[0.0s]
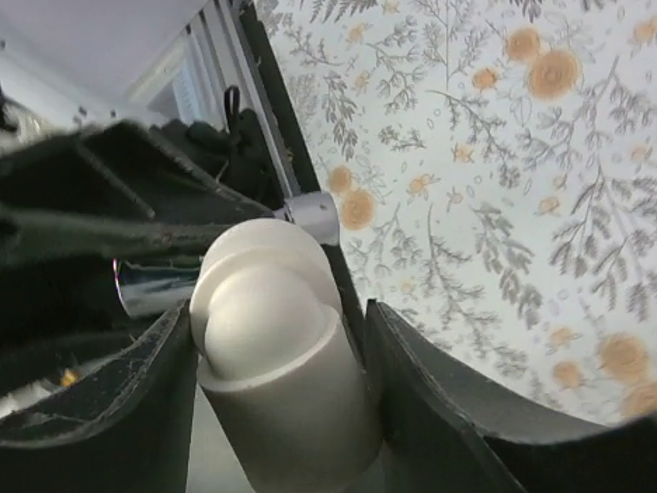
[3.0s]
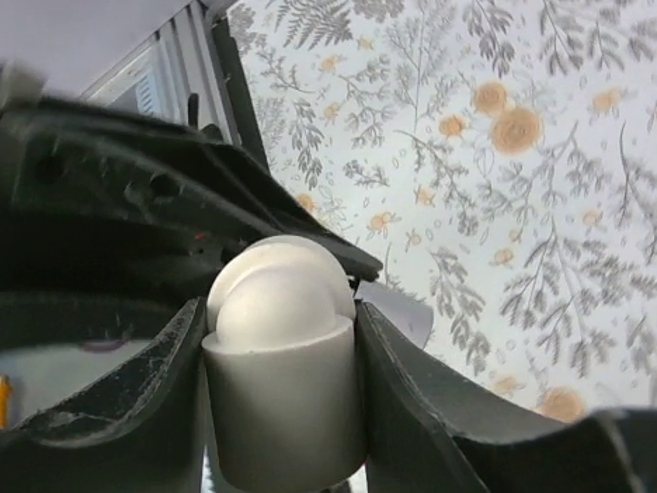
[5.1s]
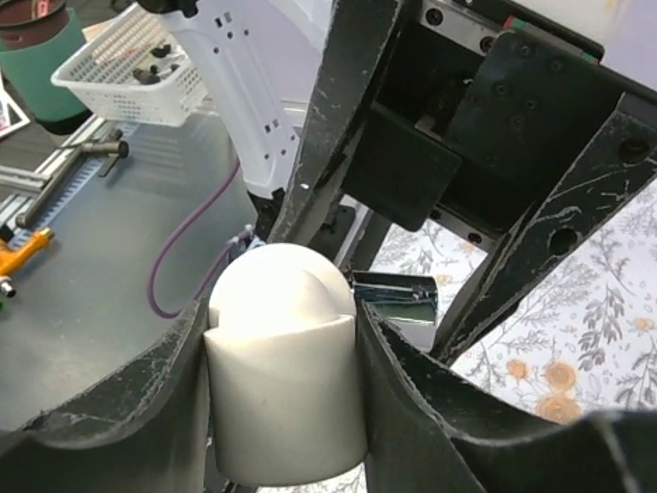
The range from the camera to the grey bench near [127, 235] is 77.2 centimetres.
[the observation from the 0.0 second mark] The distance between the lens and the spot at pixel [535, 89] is 45.5 centimetres.
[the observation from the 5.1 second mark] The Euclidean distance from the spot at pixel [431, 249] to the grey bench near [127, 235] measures 42.5 centimetres.
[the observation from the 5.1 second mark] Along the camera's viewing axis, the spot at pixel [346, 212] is 72.9 centimetres out.
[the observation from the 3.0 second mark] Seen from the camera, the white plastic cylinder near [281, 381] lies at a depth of 10.6 centimetres.
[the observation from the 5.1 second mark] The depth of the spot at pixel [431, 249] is 67.5 centimetres.
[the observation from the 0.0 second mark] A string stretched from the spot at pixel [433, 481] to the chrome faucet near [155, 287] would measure 11.8 centimetres.
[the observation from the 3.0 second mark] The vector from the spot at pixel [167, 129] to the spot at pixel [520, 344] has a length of 33.4 centimetres.
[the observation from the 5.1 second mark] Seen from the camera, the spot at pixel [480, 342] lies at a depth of 58.3 centimetres.
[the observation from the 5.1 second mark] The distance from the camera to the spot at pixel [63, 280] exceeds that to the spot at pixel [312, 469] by 62.4 centimetres.
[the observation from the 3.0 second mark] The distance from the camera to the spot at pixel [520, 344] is 42.1 centimetres.
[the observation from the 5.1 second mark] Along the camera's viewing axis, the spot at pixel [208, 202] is 77.2 centimetres out.
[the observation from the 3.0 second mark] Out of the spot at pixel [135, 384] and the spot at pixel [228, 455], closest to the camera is the spot at pixel [135, 384].
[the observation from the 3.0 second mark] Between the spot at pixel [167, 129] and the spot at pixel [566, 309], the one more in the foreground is the spot at pixel [167, 129].
